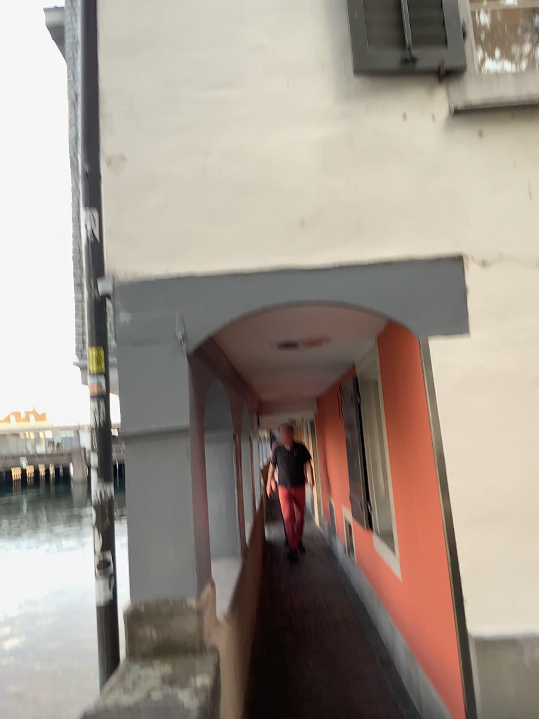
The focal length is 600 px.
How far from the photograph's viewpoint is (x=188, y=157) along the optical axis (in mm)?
2879

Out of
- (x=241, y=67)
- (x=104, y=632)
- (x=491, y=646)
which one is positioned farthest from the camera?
(x=241, y=67)

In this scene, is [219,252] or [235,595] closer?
[219,252]

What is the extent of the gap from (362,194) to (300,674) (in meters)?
3.09

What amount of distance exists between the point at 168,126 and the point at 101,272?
781mm

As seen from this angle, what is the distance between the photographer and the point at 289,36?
293 centimetres

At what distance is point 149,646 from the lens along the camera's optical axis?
98.4 inches

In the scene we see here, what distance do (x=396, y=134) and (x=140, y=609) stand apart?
2462 mm

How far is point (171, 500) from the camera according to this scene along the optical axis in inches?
106

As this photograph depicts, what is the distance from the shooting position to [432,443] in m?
2.81

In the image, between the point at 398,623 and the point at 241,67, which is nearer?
the point at 241,67

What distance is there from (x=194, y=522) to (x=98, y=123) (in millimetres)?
1957

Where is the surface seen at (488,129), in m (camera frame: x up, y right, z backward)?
(1.08, 1.03, -2.84)

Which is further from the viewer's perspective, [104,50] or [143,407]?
[104,50]

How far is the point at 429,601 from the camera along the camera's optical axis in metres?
3.03

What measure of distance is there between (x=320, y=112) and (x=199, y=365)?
1391 millimetres

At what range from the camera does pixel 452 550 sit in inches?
102

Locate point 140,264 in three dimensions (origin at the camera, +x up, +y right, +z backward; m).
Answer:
(0.44, -0.61, -2.82)

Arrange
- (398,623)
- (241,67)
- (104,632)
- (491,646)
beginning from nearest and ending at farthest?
(491,646) → (104,632) → (241,67) → (398,623)

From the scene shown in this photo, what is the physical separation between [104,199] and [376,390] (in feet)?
8.64

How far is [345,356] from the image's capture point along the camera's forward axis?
189 inches

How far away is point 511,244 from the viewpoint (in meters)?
2.77

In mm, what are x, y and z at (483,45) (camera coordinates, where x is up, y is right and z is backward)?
(1670, 1135, -3205)
